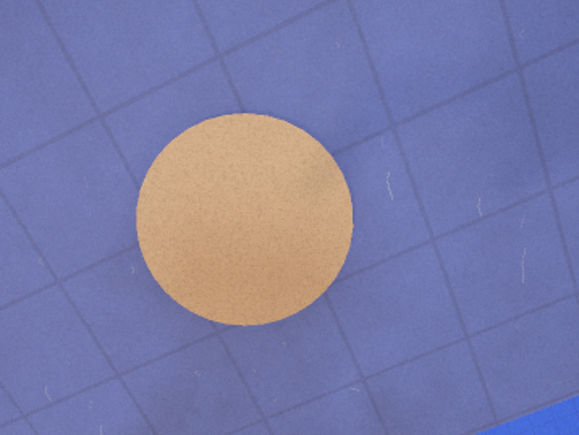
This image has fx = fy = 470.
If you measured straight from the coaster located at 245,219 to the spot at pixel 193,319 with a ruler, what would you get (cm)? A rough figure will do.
Roughly 6cm.

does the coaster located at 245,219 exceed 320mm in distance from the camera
No.

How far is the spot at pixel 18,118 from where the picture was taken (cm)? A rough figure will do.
Roughly 19cm.

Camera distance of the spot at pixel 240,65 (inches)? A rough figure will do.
Roughly 8in.

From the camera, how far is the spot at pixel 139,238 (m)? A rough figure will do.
Roughly 0.20m.

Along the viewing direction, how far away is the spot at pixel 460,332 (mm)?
Roughly 234mm.

